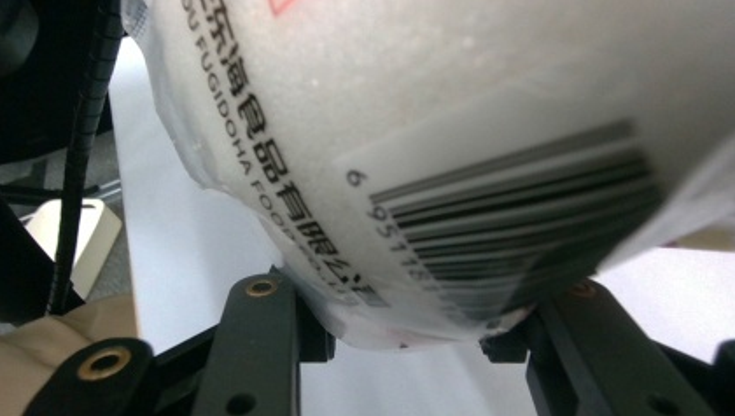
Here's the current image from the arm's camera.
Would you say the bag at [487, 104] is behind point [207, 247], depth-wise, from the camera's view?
No.

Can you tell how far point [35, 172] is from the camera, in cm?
129.5 cm.

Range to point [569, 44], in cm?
3.4 cm.

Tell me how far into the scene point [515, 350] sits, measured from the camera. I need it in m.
0.078 m.

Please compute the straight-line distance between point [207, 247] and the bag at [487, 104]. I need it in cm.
18.3 cm.

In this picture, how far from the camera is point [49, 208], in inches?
41.1 in.

